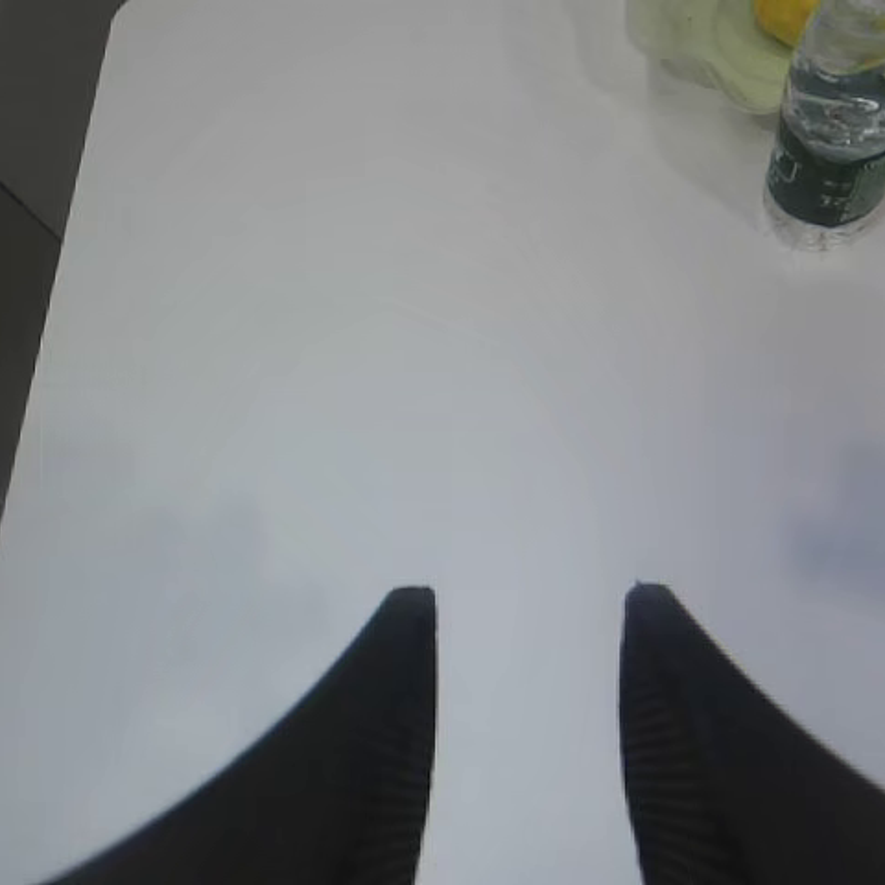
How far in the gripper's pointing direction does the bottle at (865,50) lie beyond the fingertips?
To be level with the bottle at (865,50), the gripper must still advance 12.2 in.

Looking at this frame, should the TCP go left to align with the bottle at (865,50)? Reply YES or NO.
NO.

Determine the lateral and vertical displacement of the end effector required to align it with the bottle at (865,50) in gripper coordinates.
The alignment correction needed for the bottle at (865,50) in gripper coordinates is 5.6 in to the right and 3.0 in up.

